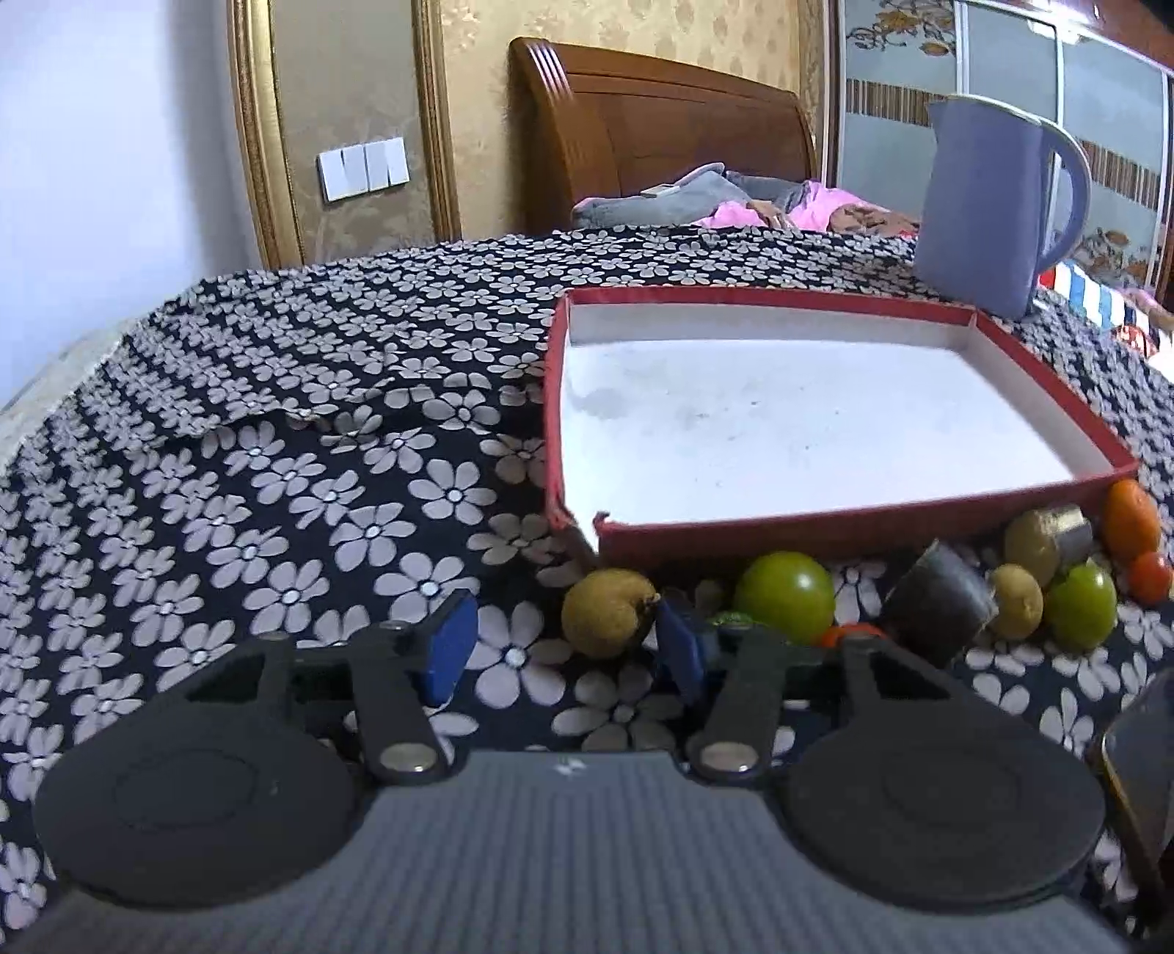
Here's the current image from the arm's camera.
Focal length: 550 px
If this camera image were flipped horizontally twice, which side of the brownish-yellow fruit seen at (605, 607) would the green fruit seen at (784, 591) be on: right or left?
right
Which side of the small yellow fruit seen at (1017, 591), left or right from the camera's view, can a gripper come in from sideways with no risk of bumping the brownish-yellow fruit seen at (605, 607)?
right
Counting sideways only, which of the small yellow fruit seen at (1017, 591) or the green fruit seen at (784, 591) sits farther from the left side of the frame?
the small yellow fruit
